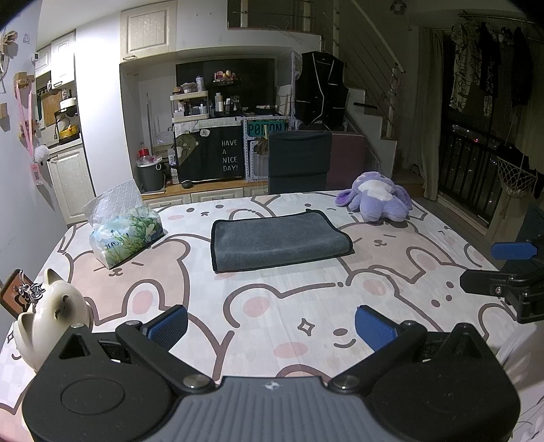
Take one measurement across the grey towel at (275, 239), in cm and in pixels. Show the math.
Real span ~ 30.1 cm
Edges: (210, 248), (343, 231)
Span in the image = sqrt((343 - 210)**2 + (248 - 231)**2) = 134 px
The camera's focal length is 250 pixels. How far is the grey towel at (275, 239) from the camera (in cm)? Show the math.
Distance = focal length * real span / span in the image = 250 * 30.1 / 134 = 56.2 cm
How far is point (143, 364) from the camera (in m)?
0.069
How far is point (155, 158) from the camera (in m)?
2.065
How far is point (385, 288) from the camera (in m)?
0.456
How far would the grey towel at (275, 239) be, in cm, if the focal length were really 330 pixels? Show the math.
Distance = focal length * real span / span in the image = 330 * 30.1 / 134 = 74.1 cm
